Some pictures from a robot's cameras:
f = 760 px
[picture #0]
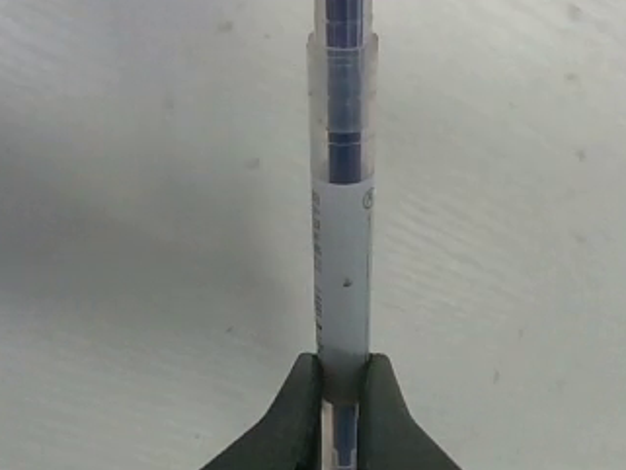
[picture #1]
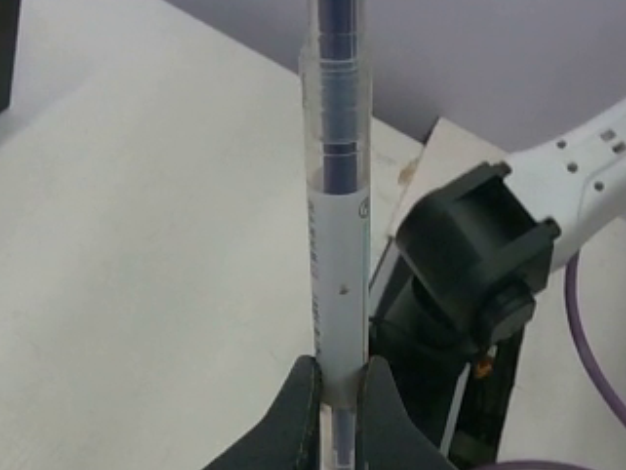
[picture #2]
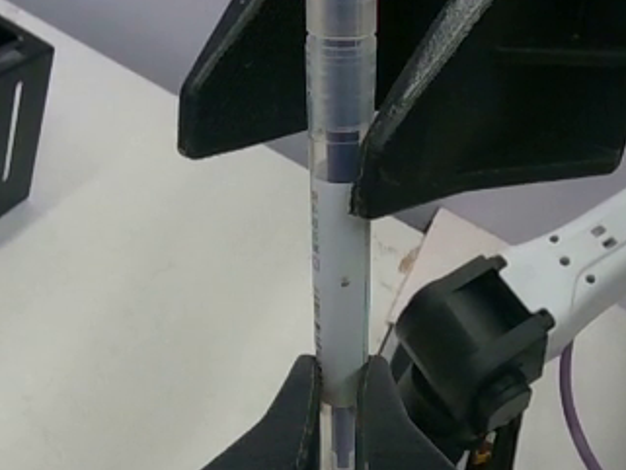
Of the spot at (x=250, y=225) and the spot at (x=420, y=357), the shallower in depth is the spot at (x=420, y=357).
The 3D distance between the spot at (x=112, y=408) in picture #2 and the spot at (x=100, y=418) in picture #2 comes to 10mm.
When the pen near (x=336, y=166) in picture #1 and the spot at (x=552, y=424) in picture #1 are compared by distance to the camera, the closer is the pen near (x=336, y=166) in picture #1.
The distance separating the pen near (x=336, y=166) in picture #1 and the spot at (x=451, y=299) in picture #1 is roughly 311mm.
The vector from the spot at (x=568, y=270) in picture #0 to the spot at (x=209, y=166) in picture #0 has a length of 102mm.
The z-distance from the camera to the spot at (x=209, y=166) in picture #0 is 187mm.
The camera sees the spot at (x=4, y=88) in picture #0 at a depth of 177mm.
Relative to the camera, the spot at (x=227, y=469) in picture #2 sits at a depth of 92mm.
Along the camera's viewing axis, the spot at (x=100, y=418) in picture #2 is 466mm out.
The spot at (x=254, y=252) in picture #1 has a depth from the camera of 549mm.
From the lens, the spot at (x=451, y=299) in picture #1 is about 417mm away.
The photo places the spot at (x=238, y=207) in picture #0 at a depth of 191mm.
